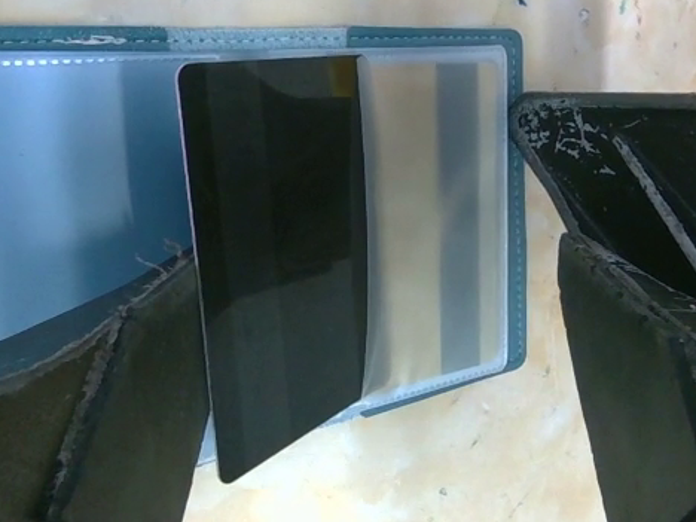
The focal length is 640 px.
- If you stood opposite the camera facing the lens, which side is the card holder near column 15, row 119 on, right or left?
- Right
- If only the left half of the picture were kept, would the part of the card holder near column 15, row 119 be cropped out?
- No
